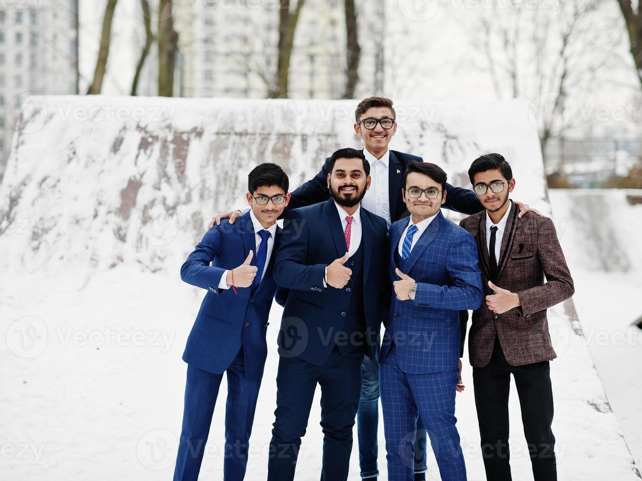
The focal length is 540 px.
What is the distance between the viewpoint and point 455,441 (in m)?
2.79

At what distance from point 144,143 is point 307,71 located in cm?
2525

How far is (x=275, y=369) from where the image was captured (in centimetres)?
503

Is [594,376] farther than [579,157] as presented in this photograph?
No

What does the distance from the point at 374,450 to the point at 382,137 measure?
1902 millimetres

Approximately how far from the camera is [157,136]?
6.70m

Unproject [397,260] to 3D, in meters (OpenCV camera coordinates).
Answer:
(0.41, 0.11, 2.96)

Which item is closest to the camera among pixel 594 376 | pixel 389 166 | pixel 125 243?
pixel 389 166

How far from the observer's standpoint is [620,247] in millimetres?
10274

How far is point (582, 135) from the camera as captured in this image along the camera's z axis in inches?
953

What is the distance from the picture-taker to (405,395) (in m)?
2.89

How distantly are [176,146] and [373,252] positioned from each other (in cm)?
441

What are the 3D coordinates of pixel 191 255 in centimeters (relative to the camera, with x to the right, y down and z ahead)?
(-69, 8, 288)

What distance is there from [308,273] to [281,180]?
555 mm

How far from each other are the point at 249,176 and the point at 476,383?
5.50 feet

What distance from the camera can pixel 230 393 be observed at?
3.04 meters

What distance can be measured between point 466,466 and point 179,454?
2008 mm

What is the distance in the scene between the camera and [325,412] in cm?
293

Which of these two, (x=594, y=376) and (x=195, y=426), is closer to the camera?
(x=195, y=426)

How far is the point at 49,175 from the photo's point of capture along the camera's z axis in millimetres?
6481

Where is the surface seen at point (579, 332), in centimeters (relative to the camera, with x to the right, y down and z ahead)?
(248, 88, 520)

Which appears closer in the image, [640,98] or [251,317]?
[251,317]

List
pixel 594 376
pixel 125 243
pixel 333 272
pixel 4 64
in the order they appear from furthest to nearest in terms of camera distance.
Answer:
pixel 4 64 > pixel 125 243 > pixel 594 376 > pixel 333 272
